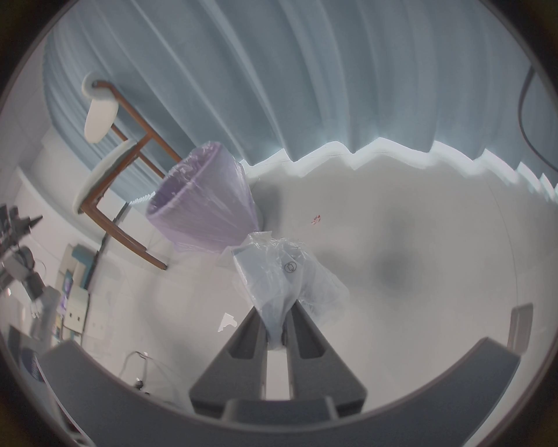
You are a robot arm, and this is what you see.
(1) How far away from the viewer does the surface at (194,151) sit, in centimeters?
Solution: 33.5 cm.
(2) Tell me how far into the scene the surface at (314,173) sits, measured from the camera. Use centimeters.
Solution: 48.4 cm.
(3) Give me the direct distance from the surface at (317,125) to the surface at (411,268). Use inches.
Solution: 19.0 in.
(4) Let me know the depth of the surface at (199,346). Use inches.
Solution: 11.3 in.
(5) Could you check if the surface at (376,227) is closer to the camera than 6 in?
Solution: No.
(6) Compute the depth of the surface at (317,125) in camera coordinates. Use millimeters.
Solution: 439 mm.
